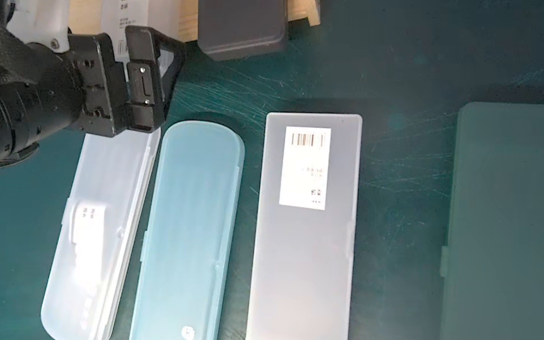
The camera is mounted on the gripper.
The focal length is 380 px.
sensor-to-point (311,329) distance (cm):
28
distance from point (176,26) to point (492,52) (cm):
24
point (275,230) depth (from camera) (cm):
29
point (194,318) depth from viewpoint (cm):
30
